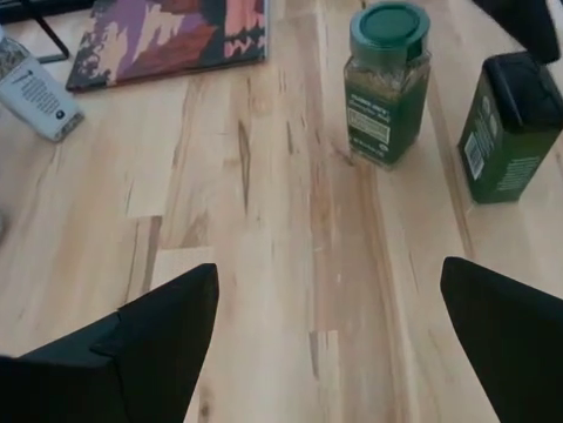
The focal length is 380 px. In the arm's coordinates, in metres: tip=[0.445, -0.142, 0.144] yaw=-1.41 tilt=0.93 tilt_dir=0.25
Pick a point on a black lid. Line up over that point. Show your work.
Black lid: pixel (510, 121)
Going straight down, the gripper lands at: (343, 376)
Offset right in the image ~ 0.100 m
Offset up in the image ~ 0.108 m
Image right, in the arm's axes = (cos(yaw), sin(yaw)) = (cos(-1.41), sin(-1.41)) = (0.160, -0.987)
Image up, in the arm's axes = (-sin(yaw), cos(yaw)) = (0.987, 0.160)
Move = offset right * image right + offset up * image up = 0.100 * (0.160, -0.987) + 0.108 * (0.987, 0.160) = (0.123, -0.081) m
Target = tip + move = (0.445, -0.142) + (0.123, -0.081) = (0.568, -0.223) m
Distance to move = sqrt(0.123**2 + (-0.081)**2) = 0.147 m
Lined up before moving (within 0.02 m)? 0.147 >= 0.02, so no
